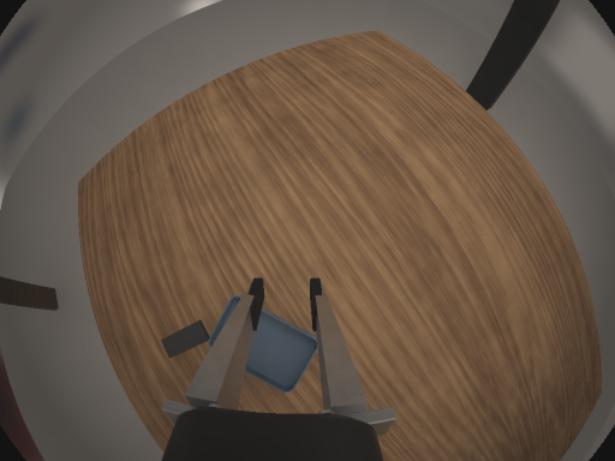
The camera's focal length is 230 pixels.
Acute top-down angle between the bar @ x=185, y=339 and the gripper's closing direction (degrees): 29
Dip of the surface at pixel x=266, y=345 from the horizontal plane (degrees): 0
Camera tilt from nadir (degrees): 17
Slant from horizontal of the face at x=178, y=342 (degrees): 0
